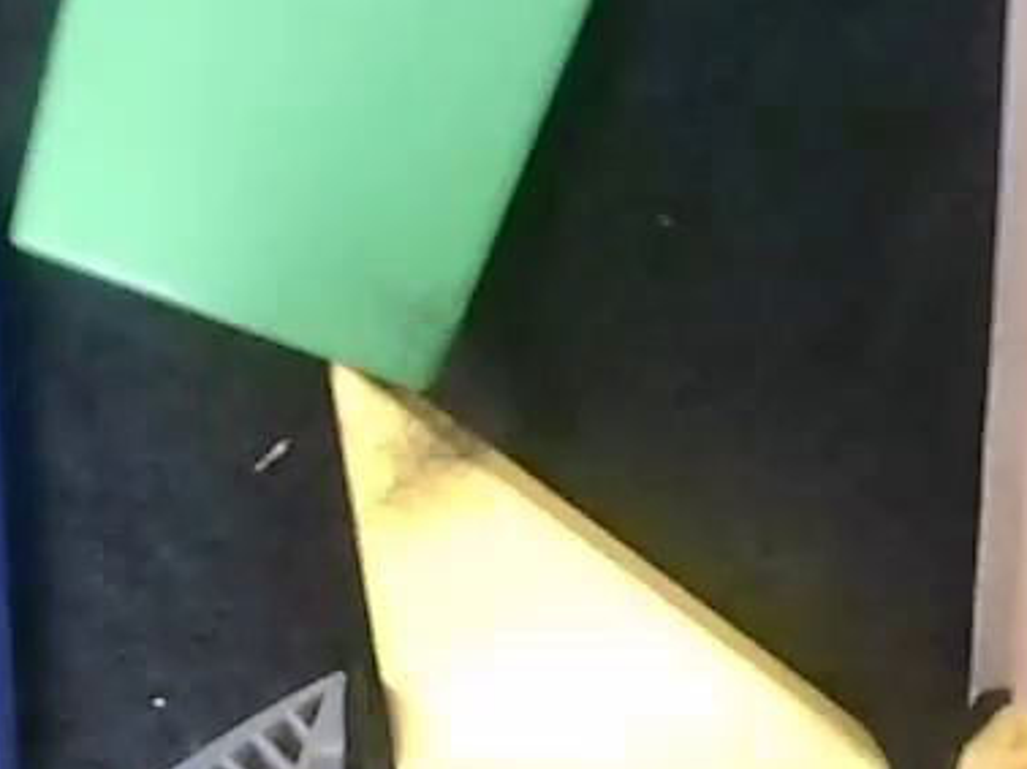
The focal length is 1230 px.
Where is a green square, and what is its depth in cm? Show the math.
Pixel: (300, 129)
Edges: (59, 7), (520, 172)
Apparent size = √((520 − 59)² + (172 − 7)²) = 490 px
Real size ≈ 3.5 cm
Depth = focal length × real size / apparent size = 1230 × 3.5 / 490 = 8.8 cm
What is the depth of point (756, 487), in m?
0.114
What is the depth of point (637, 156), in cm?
10.0
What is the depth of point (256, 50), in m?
0.089
